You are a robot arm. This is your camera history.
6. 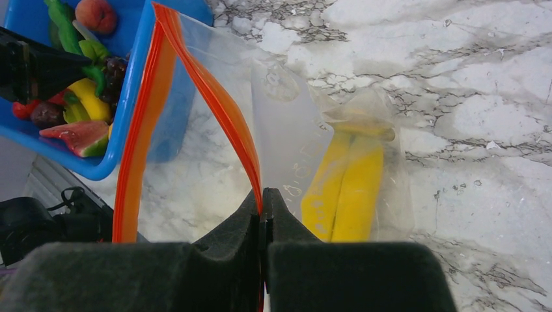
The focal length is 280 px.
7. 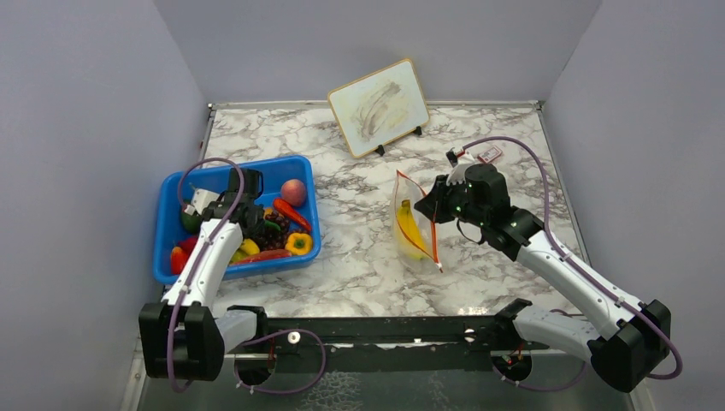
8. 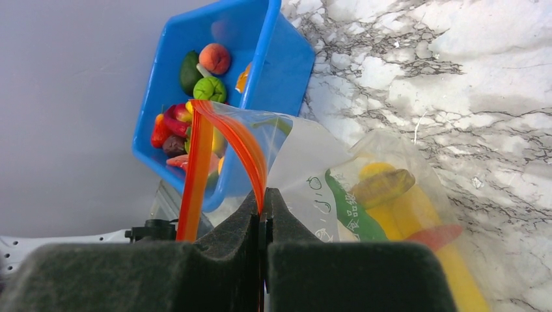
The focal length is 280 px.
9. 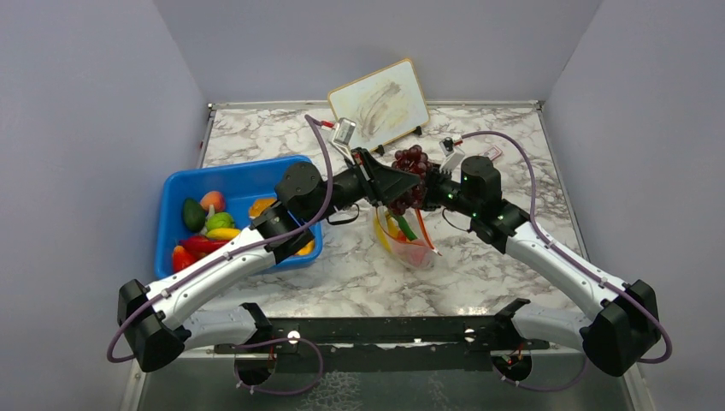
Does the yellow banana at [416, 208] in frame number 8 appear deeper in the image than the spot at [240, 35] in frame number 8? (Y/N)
N
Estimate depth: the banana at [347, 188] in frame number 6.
About 0.292 m
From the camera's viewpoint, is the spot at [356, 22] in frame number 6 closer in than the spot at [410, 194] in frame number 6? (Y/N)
N
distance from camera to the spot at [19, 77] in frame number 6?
About 0.330 m
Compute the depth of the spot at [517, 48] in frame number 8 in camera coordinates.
About 0.264 m
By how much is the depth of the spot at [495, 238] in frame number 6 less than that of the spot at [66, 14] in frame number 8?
0.277 m
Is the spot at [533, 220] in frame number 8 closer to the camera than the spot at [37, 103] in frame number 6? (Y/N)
Y
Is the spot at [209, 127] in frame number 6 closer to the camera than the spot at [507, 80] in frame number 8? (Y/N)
N
